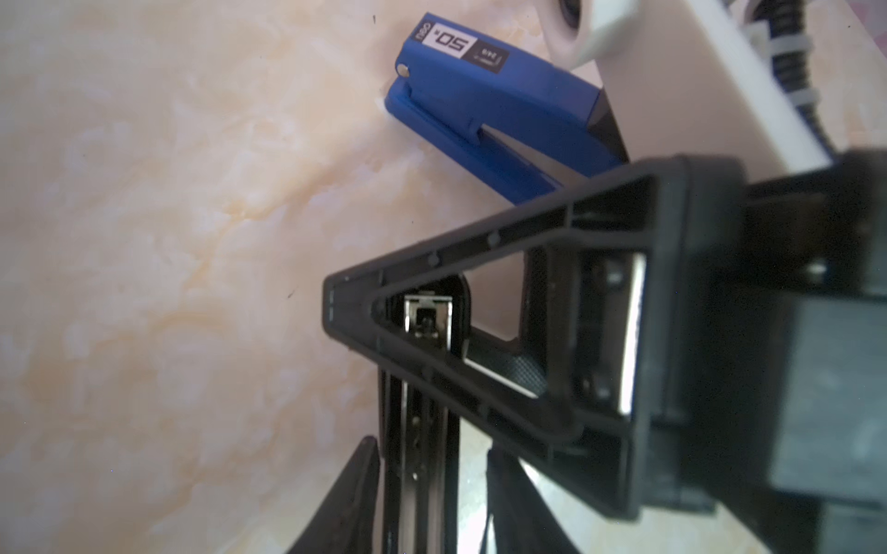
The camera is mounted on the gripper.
In the gripper's own coordinates, how far up or down is the blue stapler at x=472, y=85 from its approach axis? Tell me briefly.

10cm up relative to the gripper axis.

How far should I advance the hand so its fingertips are level with the blue stapler at x=472, y=85? Tell me briefly.

Around 9cm forward.

what sideways move puts the gripper in line with the blue stapler at x=472, y=85? Tell me briefly.

Close to 2cm to the right.

